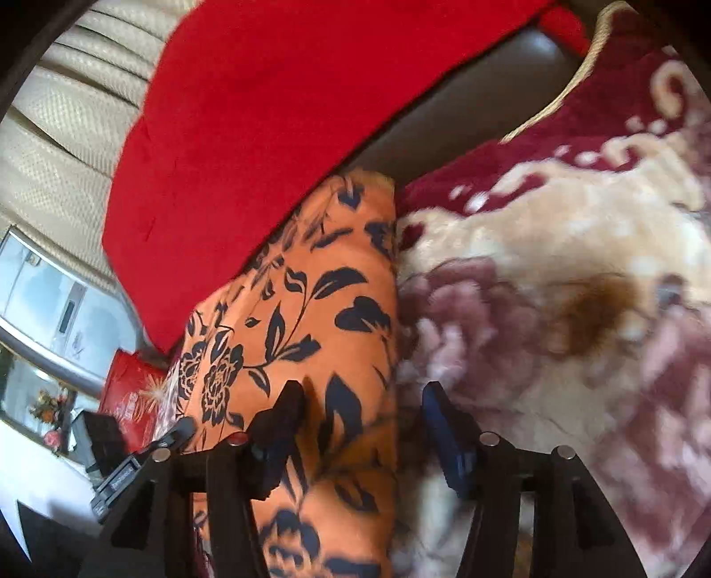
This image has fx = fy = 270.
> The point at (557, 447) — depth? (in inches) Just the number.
2.4
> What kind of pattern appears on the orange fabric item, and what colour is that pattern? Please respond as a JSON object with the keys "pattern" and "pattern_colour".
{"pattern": "floral with leaves", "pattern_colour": "black"}
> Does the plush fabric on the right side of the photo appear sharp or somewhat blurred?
Somewhat blurred
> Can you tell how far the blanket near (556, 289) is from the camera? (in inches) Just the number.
4.3
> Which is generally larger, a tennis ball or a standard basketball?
A standard basketball is larger than a tennis ball.
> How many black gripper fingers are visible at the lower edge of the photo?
Two gripper fingers
